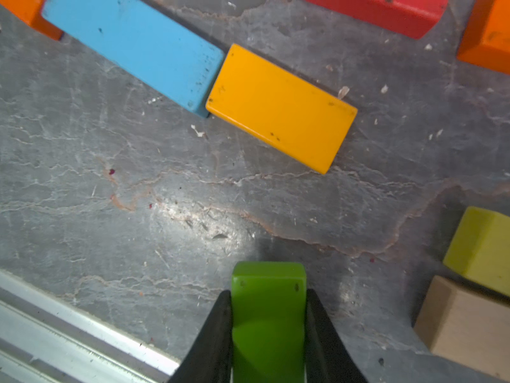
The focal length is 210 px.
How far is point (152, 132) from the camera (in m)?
0.114
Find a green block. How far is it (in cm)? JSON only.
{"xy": [269, 285], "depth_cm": 8.3}
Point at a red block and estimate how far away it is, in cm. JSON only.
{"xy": [410, 18], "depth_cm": 8.9}
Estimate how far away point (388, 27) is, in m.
0.098
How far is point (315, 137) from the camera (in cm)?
9.2
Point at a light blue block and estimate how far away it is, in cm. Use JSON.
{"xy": [123, 28], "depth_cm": 9.7}
